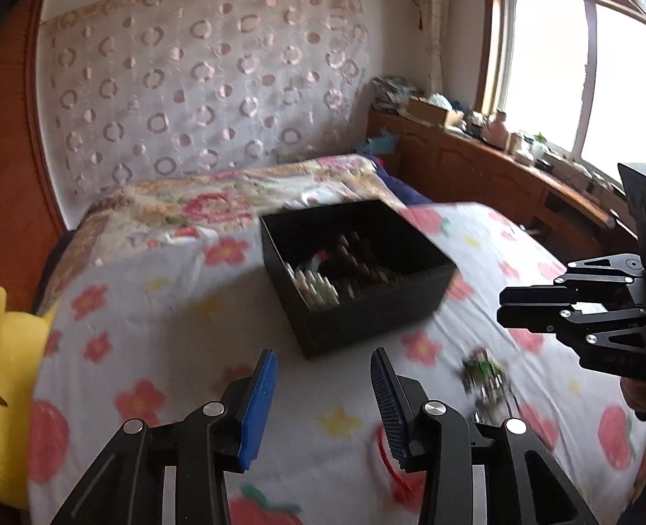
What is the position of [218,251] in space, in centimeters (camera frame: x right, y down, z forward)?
(-11.7, -1.4, 29.9)

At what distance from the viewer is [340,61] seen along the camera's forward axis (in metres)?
1.69

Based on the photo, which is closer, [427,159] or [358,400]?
[358,400]

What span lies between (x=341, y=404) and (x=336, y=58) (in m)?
2.21

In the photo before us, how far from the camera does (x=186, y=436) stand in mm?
57

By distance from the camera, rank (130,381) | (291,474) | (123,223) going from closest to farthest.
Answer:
(291,474) < (130,381) < (123,223)

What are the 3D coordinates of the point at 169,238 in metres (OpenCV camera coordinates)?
(-0.388, -0.066, 0.630)

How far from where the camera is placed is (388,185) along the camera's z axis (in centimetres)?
121.3

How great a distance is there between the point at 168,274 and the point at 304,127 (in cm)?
196.3

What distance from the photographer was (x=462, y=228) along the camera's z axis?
1.245 feet

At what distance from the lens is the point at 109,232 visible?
0.75 meters

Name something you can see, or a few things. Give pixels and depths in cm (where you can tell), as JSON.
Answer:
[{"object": "rumpled floral quilt", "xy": [217, 195], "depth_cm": 106.1}, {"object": "pearl necklace", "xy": [314, 283]}, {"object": "black box", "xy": [357, 272], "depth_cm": 24.4}]

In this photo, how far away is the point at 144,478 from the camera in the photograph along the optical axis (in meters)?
0.04

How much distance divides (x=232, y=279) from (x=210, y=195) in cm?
93.0

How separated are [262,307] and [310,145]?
2.03m

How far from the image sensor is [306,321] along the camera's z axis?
17.0cm

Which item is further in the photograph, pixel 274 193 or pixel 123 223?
pixel 274 193

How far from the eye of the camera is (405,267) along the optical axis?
10.21 inches
